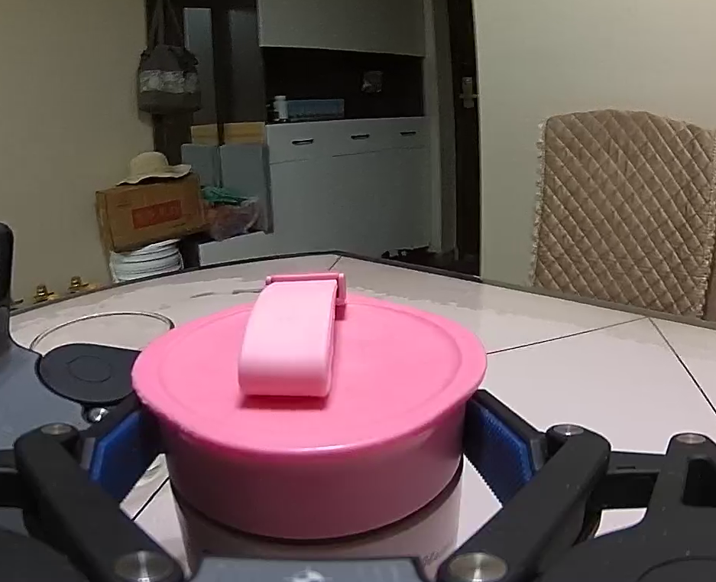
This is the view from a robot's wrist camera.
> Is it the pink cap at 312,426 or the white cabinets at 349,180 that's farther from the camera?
white cabinets
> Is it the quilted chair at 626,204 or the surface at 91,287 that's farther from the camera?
surface at 91,287
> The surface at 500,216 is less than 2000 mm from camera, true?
Yes.
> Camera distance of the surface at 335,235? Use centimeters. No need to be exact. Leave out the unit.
281
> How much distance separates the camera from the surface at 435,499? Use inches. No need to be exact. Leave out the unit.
5
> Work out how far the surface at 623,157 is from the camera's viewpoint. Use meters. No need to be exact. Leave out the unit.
1.08
